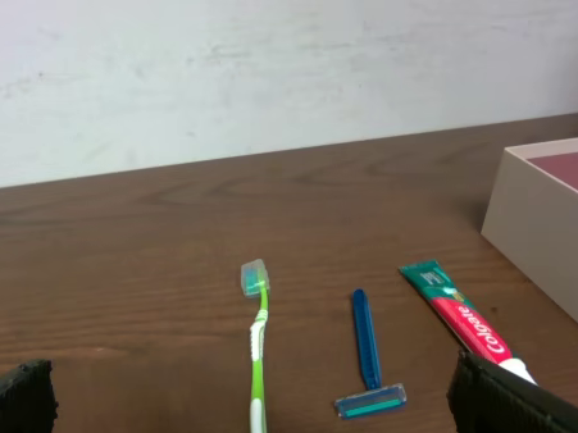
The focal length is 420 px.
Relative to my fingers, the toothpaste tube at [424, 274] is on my right.
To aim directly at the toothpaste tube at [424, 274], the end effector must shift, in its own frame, down.
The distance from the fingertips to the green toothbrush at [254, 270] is 0.28 m.
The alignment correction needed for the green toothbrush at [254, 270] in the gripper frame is 0.01 m right and 0.12 m down.
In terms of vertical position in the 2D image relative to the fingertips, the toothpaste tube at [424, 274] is further up.
